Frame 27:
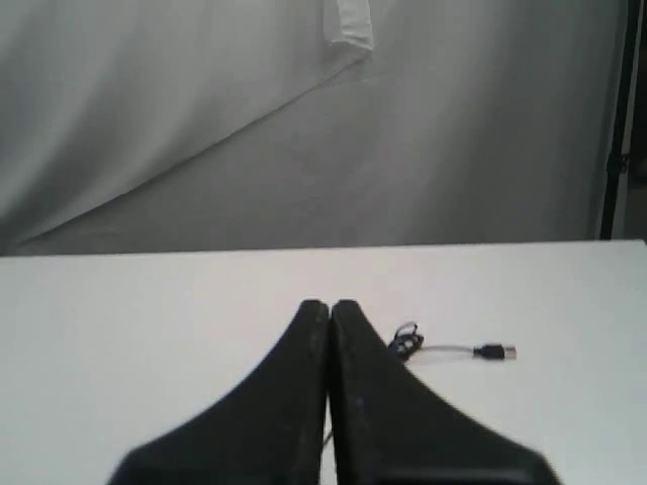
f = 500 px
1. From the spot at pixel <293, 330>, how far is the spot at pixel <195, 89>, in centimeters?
around 99.3 cm
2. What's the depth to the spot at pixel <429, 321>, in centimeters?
around 54.0 cm
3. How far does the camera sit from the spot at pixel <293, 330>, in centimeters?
around 9.7 cm
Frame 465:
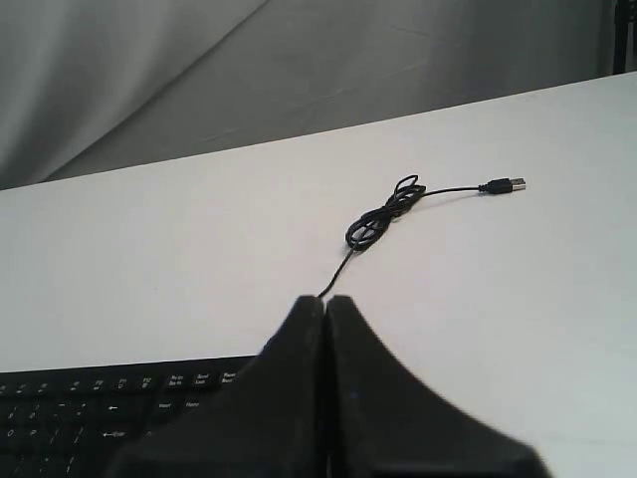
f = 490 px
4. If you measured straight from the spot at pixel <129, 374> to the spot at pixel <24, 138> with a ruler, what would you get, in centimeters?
around 96.6 cm
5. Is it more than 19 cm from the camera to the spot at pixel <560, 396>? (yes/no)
yes
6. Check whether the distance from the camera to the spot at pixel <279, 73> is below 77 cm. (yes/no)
no
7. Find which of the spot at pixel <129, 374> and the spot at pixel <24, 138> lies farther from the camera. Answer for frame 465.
the spot at pixel <24, 138>
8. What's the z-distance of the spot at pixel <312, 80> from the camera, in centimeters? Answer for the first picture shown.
around 100.3 cm
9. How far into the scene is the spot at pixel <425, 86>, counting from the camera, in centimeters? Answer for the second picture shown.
around 103.0 cm
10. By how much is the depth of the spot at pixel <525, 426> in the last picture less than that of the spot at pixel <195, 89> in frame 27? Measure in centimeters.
74.7 cm
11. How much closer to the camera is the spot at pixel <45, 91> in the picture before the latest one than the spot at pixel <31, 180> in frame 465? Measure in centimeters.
16.2 cm
